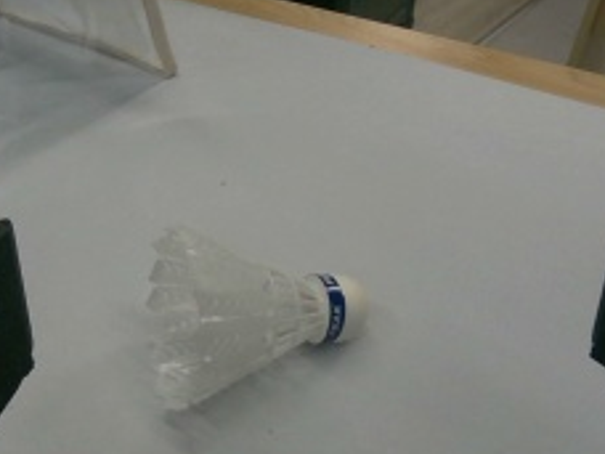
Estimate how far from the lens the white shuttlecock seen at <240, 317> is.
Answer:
Approximately 19cm.
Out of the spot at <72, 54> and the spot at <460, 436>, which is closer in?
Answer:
The spot at <460, 436>.
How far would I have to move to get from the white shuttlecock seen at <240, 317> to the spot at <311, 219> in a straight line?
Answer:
That's roughly 10cm.
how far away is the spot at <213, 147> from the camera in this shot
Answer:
33cm from the camera.
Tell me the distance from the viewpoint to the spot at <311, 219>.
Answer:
28cm from the camera.
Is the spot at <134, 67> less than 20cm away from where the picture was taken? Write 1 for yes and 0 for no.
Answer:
0
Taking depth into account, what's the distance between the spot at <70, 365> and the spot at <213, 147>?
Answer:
That's roughly 16cm.
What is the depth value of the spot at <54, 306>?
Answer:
The camera is 23cm from the spot at <54, 306>.
